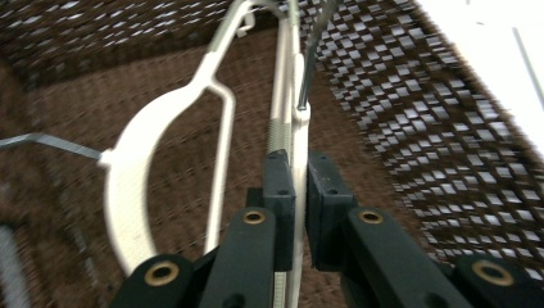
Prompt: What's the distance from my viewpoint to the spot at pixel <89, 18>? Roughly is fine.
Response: 21 centimeters

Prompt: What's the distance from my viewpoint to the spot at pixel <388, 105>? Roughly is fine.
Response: 23 centimeters

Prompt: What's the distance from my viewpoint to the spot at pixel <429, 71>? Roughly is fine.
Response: 19 centimeters

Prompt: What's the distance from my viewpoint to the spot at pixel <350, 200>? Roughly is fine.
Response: 8 centimeters

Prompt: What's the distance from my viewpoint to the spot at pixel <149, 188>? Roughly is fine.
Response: 21 centimeters

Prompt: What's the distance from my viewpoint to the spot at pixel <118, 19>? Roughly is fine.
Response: 22 centimeters

